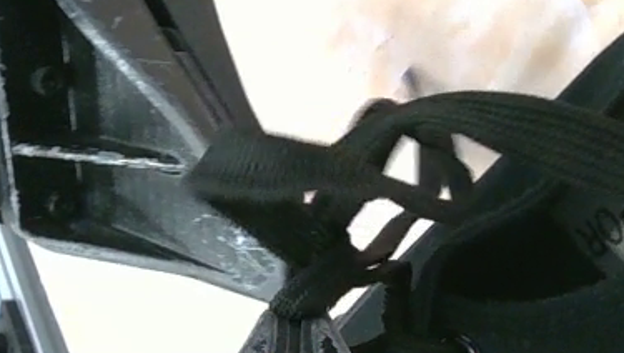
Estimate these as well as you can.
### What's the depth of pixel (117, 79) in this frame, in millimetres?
Somewhere near 166 mm.

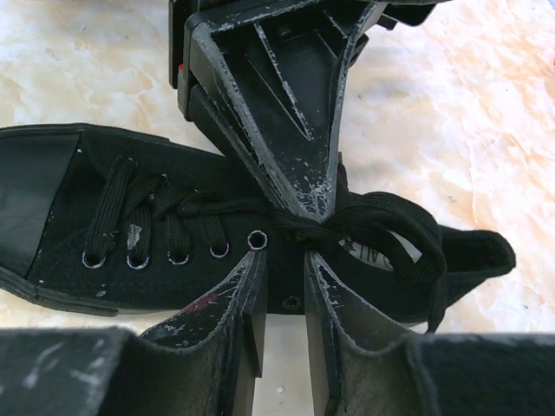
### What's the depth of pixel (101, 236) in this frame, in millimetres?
Somewhere near 149 mm.

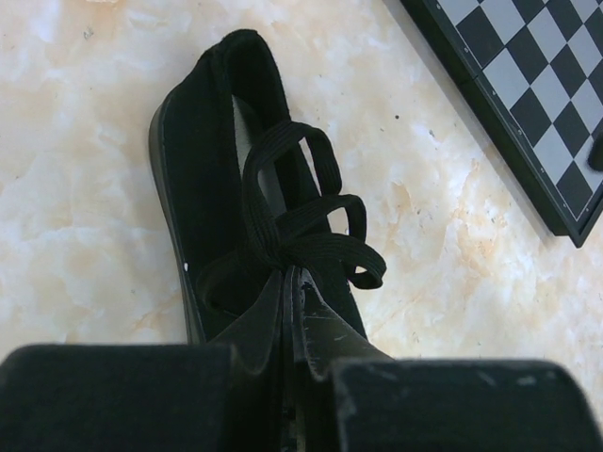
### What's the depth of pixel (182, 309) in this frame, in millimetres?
Somewhere near 205 mm.

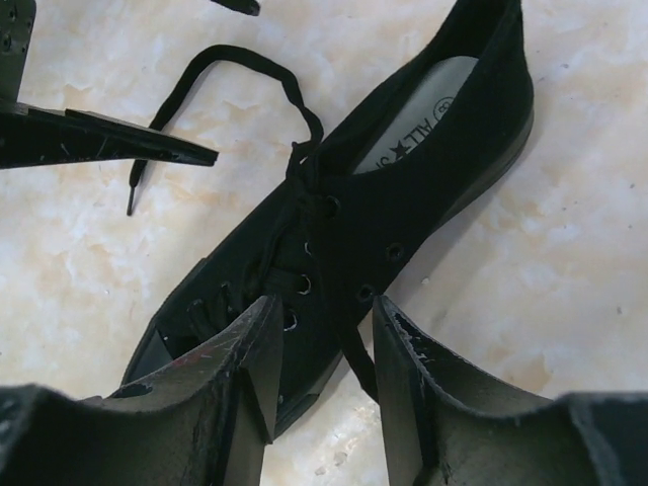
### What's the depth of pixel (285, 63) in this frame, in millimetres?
Somewhere near 268 mm.

